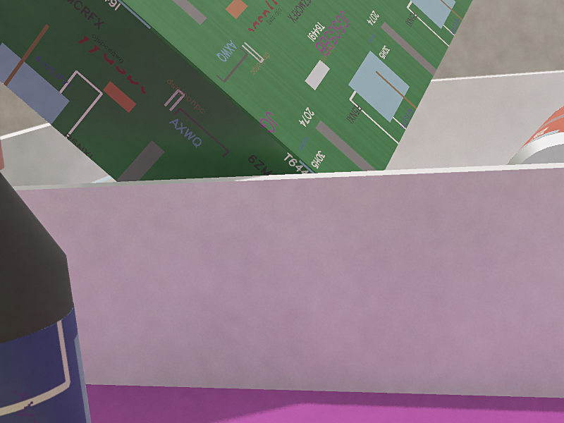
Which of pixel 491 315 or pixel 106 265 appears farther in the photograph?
pixel 106 265

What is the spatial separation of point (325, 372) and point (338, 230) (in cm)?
5.1

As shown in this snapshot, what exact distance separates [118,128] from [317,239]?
88 mm

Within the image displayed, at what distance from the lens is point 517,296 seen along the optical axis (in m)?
0.37

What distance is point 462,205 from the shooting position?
368 mm

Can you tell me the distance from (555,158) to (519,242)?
0.355ft

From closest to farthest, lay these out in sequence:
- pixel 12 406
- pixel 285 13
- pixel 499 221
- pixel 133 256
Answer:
pixel 12 406
pixel 499 221
pixel 133 256
pixel 285 13

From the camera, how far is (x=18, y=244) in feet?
0.84

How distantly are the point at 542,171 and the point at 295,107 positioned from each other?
100 millimetres

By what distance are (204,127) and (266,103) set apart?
0.02 meters

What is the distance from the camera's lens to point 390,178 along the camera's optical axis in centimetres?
37.5

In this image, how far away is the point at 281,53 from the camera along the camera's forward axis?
0.43 meters

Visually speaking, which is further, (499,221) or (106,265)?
(106,265)

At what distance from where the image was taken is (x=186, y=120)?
0.41 m

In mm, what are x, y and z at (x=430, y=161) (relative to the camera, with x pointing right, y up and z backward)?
(86, 29, -671)

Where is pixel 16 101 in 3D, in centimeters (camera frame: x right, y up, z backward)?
(-92.2, 38.1, -401.7)

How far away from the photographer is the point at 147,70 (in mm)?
403

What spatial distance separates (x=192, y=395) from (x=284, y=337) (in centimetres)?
4.0

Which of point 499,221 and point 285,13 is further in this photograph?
point 285,13

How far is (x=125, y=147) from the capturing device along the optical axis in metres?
0.42

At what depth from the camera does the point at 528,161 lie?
1.531ft

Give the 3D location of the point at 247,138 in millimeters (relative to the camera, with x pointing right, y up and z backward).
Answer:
(-12, 26, -404)

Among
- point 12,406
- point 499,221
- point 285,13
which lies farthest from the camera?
point 285,13
